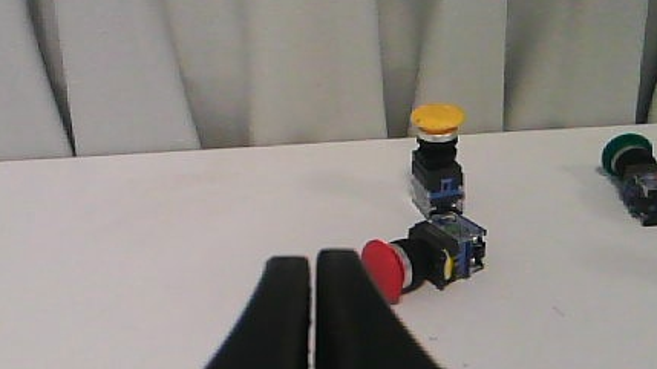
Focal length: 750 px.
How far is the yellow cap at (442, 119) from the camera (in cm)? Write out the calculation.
True span ~ 3.7 cm
Edge pixels: (412, 119), (464, 119)
Span in the image = 464 - 412 = 52 px
Distance = focal length * true span / span in the image = 750 * 3.7 / 52 = 53.4 cm
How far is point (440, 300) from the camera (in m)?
0.465
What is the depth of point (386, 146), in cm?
67.4
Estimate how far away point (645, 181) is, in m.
0.530
